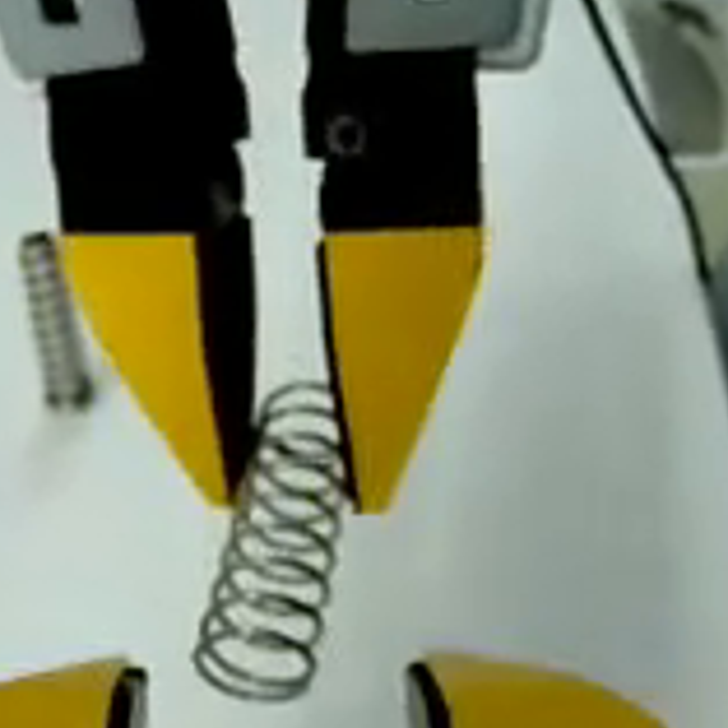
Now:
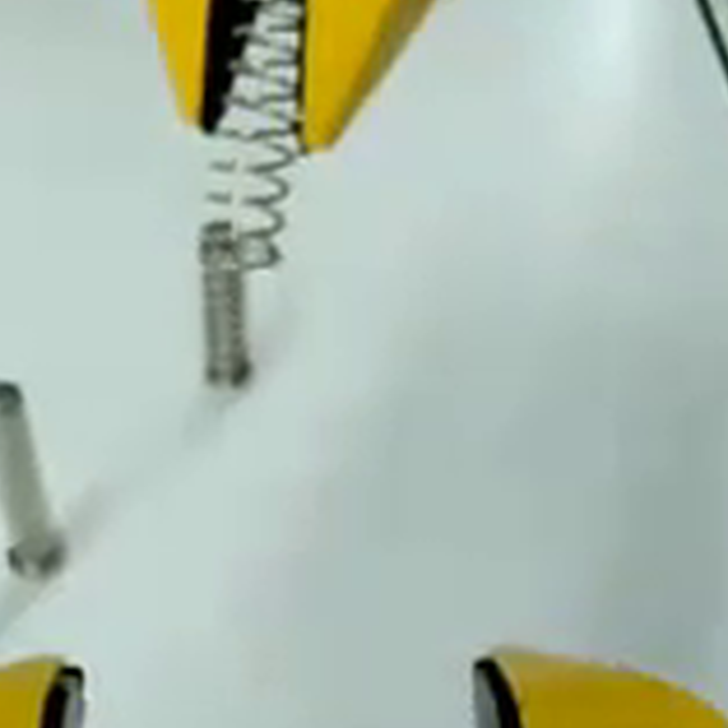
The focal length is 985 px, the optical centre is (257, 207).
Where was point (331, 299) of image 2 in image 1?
hidden
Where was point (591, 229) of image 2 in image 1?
hidden
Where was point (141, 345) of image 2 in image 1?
out of view
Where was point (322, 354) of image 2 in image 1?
hidden
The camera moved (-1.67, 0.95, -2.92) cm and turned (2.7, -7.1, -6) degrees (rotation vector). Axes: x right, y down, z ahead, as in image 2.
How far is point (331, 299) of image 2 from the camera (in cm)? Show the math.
Match in image 1: hidden, so can't triangulate
Depth: about 38.6 cm
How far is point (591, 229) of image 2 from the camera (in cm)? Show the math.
Match in image 1: hidden, so can't triangulate
Depth: about 43.8 cm
